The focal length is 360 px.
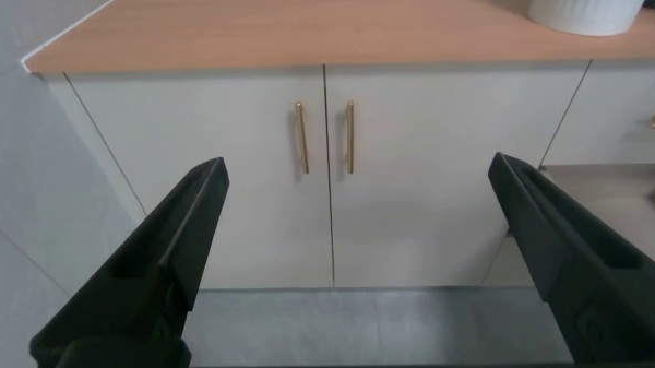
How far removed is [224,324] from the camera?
102.0 centimetres

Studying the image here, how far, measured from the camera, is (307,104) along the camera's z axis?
0.579 metres

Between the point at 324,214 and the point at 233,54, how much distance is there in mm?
385

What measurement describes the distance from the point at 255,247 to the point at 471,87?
23.09 inches

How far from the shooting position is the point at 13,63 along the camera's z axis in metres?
0.505

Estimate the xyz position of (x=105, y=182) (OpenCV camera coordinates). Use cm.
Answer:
(-43.6, -0.2, 68.8)

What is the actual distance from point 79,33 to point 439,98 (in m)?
0.624

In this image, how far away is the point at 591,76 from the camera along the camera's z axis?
543 millimetres

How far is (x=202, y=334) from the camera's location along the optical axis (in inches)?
39.40

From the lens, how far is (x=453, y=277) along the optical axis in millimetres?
955

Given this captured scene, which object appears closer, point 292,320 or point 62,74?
point 62,74

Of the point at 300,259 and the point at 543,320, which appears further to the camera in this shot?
the point at 543,320

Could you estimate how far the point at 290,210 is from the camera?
759mm

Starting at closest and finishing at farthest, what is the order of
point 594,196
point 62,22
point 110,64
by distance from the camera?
point 110,64 → point 62,22 → point 594,196

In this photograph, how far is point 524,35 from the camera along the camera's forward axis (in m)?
0.577

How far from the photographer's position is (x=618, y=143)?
638 millimetres

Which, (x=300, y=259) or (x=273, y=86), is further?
(x=300, y=259)

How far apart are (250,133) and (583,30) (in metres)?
0.560

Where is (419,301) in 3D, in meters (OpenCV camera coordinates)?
(0.280, 0.357, 1.050)

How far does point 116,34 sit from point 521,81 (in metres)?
0.676

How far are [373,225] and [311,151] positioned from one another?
0.252m

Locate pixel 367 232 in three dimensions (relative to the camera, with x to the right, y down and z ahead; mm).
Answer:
(93, 112, 814)

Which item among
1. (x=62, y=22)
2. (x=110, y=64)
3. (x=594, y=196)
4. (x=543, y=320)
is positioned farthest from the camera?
(x=543, y=320)
